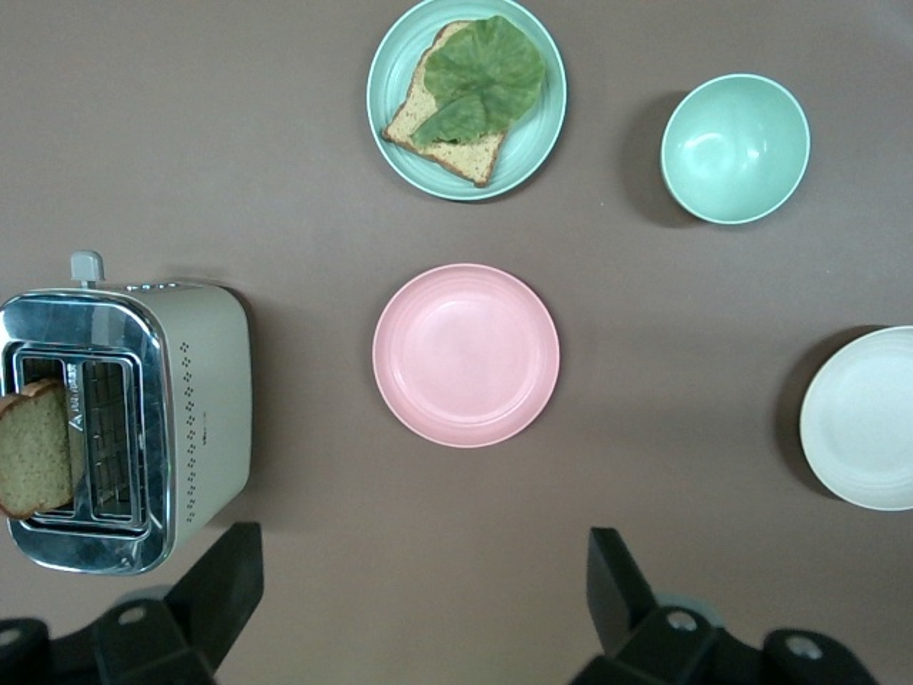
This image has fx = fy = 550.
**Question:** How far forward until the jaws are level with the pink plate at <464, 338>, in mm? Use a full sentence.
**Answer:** For the fingertips to be even with the pink plate at <464, 338>, the arm must advance 447 mm.

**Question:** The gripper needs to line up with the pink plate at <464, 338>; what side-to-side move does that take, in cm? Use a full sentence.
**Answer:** The side-to-side move that centers the gripper on the pink plate at <464, 338> is 1.3 cm to the right.

